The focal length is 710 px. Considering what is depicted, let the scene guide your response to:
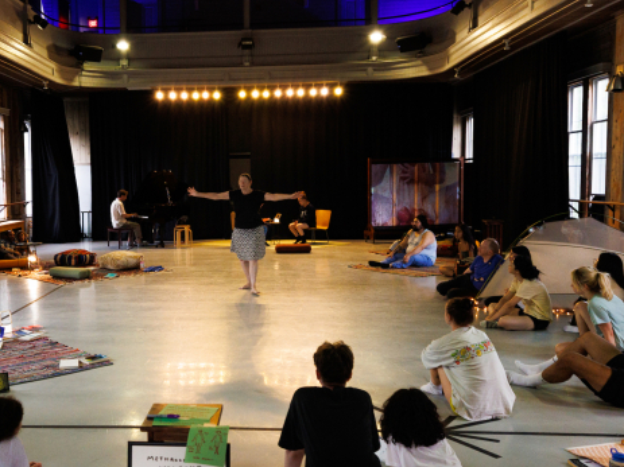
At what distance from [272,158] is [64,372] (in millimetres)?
13497

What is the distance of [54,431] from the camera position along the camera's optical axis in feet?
13.1

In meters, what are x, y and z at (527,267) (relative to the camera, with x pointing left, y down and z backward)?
(-2.09, 0.35, -7.57)

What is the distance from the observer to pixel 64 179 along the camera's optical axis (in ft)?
57.2

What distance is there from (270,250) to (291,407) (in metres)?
12.5

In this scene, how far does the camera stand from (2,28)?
12072 millimetres

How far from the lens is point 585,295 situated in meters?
5.81

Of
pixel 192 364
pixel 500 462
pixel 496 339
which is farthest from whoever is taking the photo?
pixel 496 339

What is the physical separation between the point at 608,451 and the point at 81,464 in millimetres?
2804

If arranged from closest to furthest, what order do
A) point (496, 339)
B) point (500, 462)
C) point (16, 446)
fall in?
point (16, 446), point (500, 462), point (496, 339)

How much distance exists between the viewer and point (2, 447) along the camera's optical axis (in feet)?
9.11

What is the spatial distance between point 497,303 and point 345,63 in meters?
9.85

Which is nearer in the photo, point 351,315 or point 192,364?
point 192,364

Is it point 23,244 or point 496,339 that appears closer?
point 496,339

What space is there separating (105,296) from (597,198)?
7.46m

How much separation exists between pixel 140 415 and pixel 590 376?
2949 millimetres

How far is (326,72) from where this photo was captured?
16576 mm

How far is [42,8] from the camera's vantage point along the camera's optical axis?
57.1 ft

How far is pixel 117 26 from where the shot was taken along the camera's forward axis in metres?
18.6

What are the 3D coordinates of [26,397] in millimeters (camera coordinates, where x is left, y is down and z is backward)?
(1995, 1146, -4632)

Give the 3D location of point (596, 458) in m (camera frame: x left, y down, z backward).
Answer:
(-1.44, 1.18, -3.97)

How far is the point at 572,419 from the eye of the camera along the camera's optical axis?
4693 mm

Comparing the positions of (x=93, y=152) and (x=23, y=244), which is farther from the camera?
(x=93, y=152)
